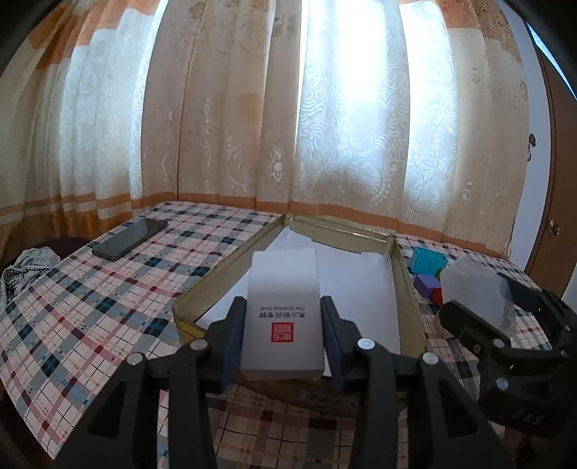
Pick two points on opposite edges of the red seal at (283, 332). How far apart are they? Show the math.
True size ≈ 1.1 cm
Edge pixels: (271, 332), (293, 332)
Apparent size = 293 − 271 = 22 px
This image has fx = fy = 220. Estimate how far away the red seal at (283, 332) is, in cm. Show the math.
Depth = focal length × true size / apparent size = 220 × 1.1 / 22 = 11.0 cm
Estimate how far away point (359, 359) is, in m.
0.07
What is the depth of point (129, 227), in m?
0.36
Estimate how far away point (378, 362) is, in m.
0.07
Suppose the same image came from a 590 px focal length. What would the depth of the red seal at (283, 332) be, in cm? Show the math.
Depth = focal length × true size / apparent size = 590 × 1.1 / 22 = 29.5 cm
